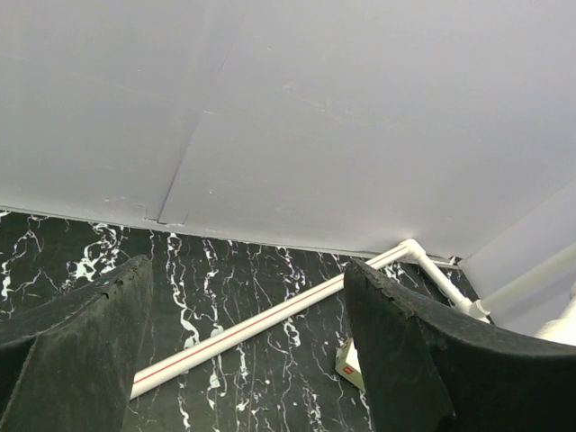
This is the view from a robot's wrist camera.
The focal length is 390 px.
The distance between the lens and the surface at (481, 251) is 40 inches.
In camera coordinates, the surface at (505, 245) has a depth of 38 inches.
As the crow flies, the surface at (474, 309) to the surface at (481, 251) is 9 inches.
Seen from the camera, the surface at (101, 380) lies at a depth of 4 inches.
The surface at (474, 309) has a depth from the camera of 33 inches.
